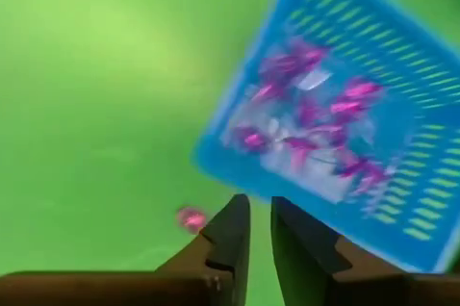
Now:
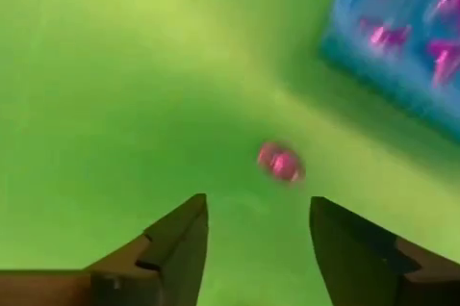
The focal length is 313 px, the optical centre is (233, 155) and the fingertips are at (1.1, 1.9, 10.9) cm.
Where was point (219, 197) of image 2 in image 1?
[146, 246]
